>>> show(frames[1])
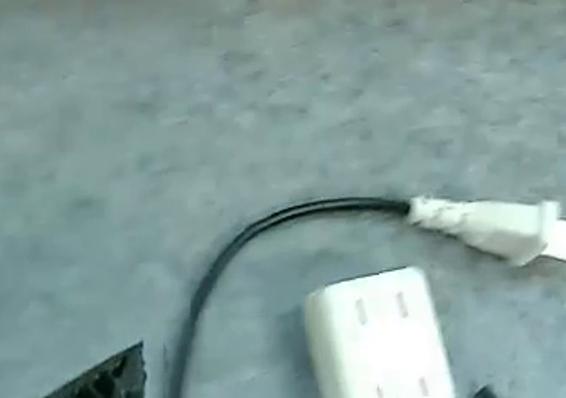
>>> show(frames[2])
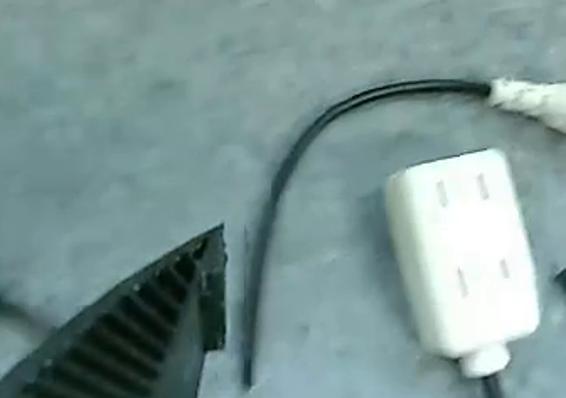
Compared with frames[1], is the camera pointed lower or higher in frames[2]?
lower

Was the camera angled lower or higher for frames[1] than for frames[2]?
higher

